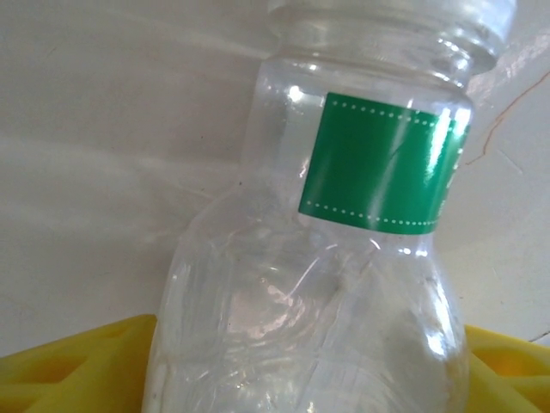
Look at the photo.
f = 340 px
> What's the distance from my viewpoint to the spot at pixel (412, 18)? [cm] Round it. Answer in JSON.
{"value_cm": 8}
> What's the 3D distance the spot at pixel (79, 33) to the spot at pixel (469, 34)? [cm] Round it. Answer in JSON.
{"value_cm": 9}
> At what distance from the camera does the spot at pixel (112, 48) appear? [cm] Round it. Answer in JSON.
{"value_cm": 8}
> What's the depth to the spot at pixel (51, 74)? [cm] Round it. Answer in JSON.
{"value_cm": 9}
